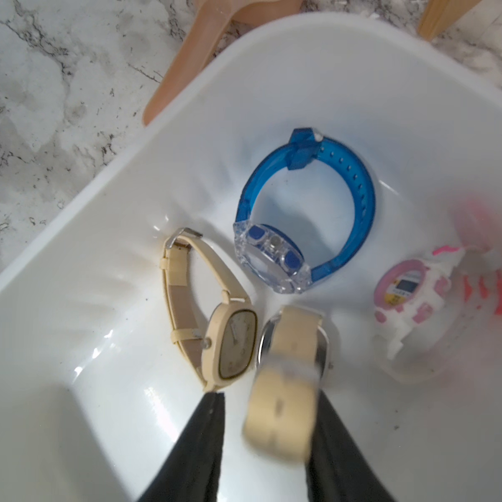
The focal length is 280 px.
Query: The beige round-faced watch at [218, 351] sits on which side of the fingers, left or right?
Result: To center on the beige round-faced watch at [218, 351], the arm must translate left.
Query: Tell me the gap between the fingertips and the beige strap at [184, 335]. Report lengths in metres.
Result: From the fingertips, the distance to the beige strap at [184, 335] comes to 0.053 m.
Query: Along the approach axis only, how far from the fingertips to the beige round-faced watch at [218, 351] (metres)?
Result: The remaining forward travel before the fingers are even with the beige round-faced watch at [218, 351] is 0.023 m.
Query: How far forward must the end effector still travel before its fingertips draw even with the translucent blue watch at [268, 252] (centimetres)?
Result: Counting only the direction the gripper points, the translucent blue watch at [268, 252] is ahead of the jaw tips by 4.2 cm.
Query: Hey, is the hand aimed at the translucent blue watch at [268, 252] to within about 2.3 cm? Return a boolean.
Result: False
